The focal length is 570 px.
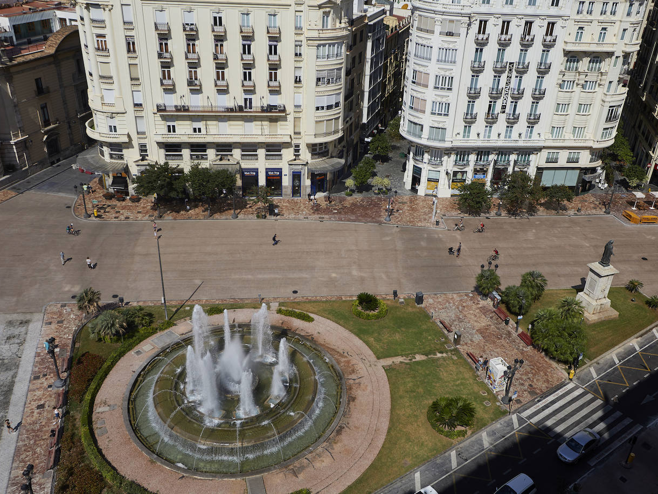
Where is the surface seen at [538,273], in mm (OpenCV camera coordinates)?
(21867, 2739, 59795)

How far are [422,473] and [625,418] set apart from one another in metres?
18.5

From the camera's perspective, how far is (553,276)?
6599cm

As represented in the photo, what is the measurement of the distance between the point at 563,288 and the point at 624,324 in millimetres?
7521

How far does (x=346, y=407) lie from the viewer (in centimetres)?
4639

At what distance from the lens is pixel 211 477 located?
131 ft

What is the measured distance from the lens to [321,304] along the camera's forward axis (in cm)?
5931

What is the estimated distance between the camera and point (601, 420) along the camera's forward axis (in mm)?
46769

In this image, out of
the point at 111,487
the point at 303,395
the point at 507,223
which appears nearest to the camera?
the point at 111,487

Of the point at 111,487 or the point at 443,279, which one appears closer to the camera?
the point at 111,487

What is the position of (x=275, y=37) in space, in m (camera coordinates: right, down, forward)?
(-6.84, -26.53, 71.54)

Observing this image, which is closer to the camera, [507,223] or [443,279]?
[443,279]

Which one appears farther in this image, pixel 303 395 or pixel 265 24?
pixel 265 24

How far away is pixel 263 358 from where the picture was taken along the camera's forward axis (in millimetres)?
51301

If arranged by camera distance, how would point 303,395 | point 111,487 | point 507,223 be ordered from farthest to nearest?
point 507,223, point 303,395, point 111,487

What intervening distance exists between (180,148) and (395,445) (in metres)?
50.8

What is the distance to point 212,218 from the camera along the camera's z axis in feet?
248

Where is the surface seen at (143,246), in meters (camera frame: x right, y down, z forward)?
(-22.60, -0.03, 68.38)

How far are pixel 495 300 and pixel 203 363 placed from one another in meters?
30.6

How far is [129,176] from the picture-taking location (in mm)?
78128

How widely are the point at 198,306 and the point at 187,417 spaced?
9.48m

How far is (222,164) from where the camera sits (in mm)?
77901

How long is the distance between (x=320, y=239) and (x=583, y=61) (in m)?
42.2
